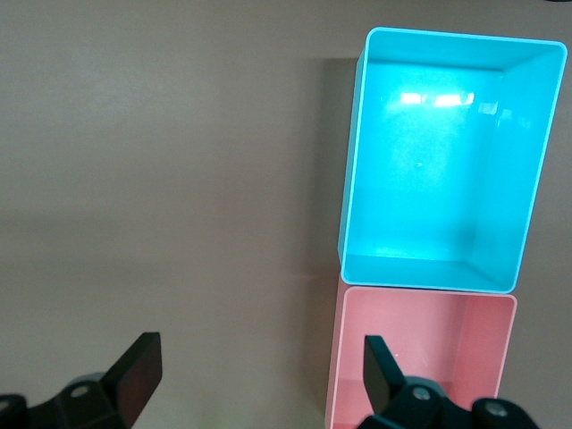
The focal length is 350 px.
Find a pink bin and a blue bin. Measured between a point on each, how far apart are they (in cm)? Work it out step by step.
Pink bin: pixel (445, 337), depth ≈ 58.6 cm
Blue bin: pixel (453, 112), depth ≈ 51.4 cm
Difference across the image ≈ 36.3 cm
Depth difference = 58.6 - 51.4 = 7.2 cm
Distance = √(difference across the image² + depth difference²) = √(36.3² + 7.2²) = 37.0 cm
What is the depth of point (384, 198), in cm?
54.1
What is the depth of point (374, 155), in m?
0.526
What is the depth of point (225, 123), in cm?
51.7
